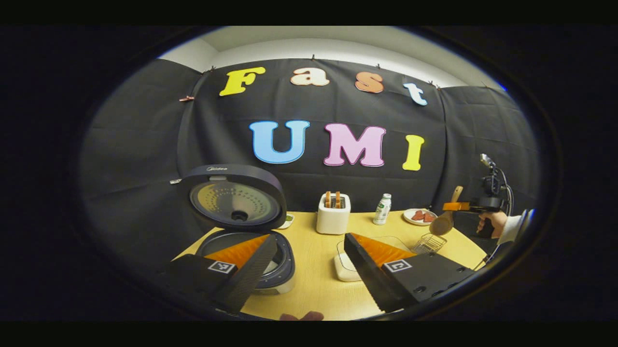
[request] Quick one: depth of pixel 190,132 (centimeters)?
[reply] Approximately 77.6 cm.
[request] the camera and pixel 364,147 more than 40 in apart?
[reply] no
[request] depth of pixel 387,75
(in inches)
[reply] I'd estimate 26.8 in.
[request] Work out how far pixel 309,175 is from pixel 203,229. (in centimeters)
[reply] approx 97.9 cm
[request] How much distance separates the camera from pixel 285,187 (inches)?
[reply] Pixel 285,187 sits about 35.2 in away.
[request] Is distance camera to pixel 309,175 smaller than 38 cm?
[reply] no
